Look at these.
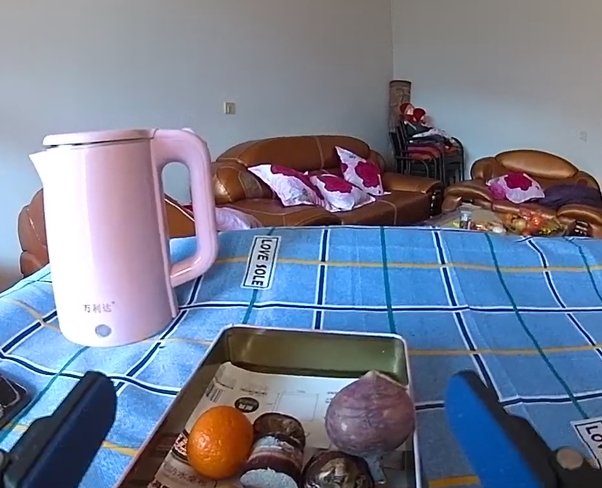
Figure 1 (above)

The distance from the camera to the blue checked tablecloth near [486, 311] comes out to 0.42 m.
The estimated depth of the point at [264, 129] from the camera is 3.07 m.
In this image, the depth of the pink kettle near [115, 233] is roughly 0.35 m.
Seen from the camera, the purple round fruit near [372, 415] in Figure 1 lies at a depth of 0.19 m.
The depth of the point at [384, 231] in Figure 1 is 0.54 m.
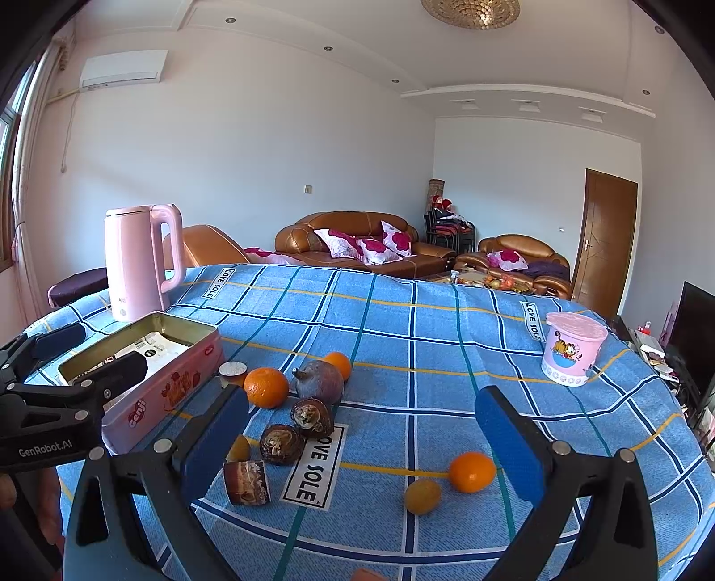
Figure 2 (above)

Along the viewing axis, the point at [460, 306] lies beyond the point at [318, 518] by 0.31 m.
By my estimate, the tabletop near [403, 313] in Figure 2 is 0.46 m from the camera.
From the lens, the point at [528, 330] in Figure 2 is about 0.42 m away.
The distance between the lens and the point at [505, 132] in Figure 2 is 3.18 m.
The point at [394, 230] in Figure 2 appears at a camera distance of 3.21 m.
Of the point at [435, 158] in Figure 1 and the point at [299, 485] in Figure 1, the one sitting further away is the point at [435, 158] in Figure 1.
